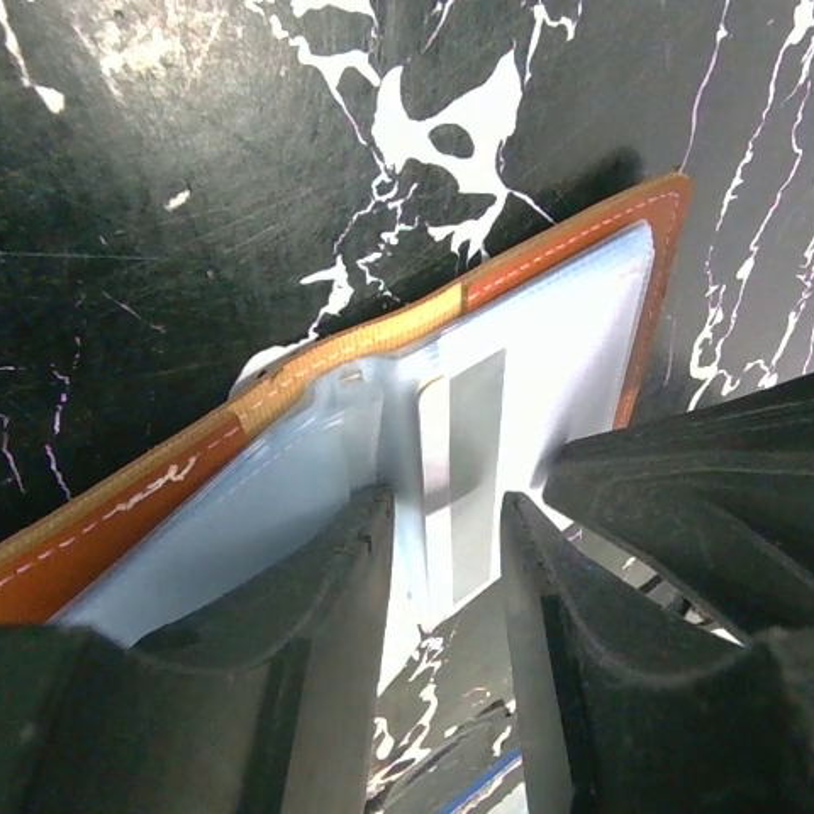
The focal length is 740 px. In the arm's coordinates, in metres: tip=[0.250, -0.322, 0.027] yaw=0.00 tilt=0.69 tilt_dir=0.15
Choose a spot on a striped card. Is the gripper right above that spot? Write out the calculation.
Striped card: at (470, 423)
Spot straight below the gripper: (437, 498)
Gap right in the image ~ 0.008 m
Gap up in the image ~ 0.016 m
Image right, in the arm's axes = (cos(yaw), sin(yaw)) = (cos(0.00), sin(0.00)) = (1.000, 0.000)
Image up, in the arm's axes = (-sin(yaw), cos(yaw)) = (0.000, 1.000)
Move = gap right * image right + gap up * image up = 0.008 * (1.000, 0.000) + 0.016 * (0.000, 1.000) = (0.008, 0.016) m
Target = tip + move = (0.250, -0.322) + (0.008, 0.016) = (0.258, -0.306) m
Distance to move = sqrt(0.008**2 + 0.016**2) = 0.018 m
Lined up (within 0.02 m)? 0.018 < 0.02, so yes
